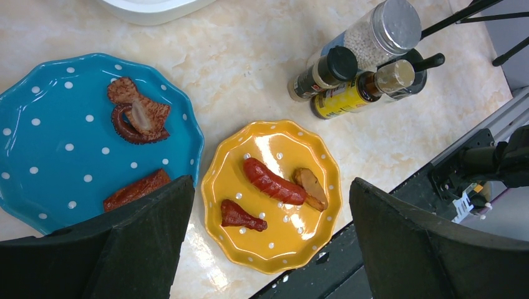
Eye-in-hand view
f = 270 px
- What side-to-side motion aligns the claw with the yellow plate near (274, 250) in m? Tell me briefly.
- 0.008 m to the right, roughly.
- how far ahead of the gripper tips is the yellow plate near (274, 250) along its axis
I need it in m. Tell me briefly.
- 0.045 m or so.
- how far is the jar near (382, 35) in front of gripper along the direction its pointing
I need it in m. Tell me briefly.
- Around 0.184 m to go.
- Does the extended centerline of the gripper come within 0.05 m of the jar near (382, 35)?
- No
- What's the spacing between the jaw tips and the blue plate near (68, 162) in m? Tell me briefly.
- Roughly 0.243 m.
